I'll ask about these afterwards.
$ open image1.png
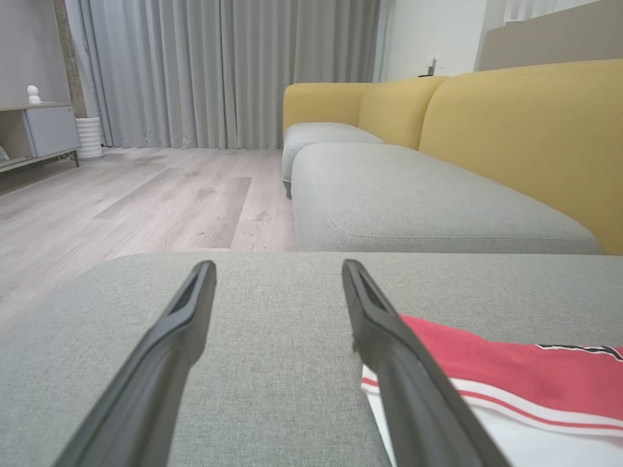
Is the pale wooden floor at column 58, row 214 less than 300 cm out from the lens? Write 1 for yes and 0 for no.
1
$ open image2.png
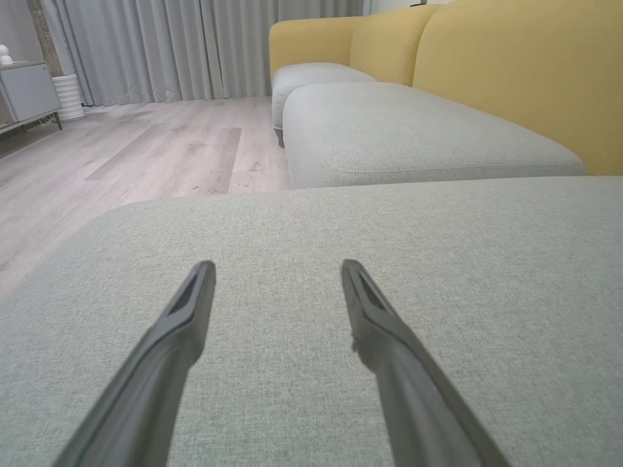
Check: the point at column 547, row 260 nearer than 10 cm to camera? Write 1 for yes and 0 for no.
0
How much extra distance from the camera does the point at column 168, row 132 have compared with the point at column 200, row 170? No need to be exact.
around 63 cm
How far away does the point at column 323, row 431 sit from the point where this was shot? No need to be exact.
around 16 cm
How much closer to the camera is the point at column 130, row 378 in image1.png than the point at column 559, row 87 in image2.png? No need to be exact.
73 cm
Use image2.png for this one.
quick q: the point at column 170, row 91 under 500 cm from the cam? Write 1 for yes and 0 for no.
1
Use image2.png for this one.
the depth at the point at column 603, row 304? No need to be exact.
around 24 cm
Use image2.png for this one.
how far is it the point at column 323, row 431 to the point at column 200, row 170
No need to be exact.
around 152 cm
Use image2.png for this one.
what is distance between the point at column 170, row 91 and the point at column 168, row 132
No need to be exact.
around 143 cm
